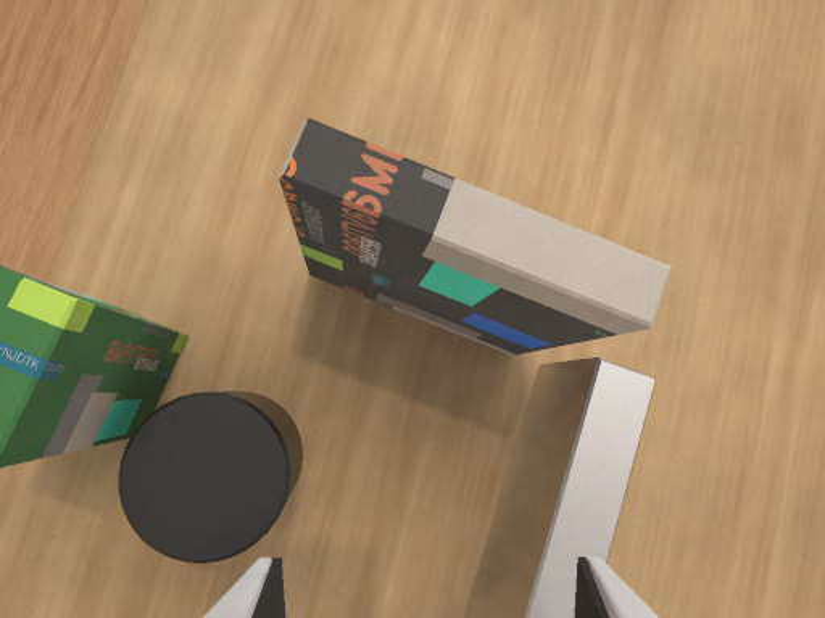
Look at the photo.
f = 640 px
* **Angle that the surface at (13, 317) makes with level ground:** 0°
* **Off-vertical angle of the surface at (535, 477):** 0°
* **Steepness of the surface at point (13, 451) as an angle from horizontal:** 90°
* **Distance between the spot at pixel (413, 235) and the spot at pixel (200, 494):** 9.0 centimetres
